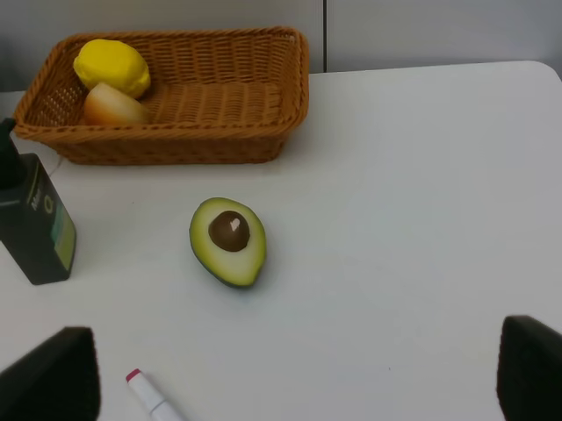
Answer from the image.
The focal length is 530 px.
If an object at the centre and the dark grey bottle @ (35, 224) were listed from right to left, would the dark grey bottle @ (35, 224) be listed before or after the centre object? after
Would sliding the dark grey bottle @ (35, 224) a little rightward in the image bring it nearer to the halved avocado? yes
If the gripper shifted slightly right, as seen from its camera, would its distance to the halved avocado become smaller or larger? larger
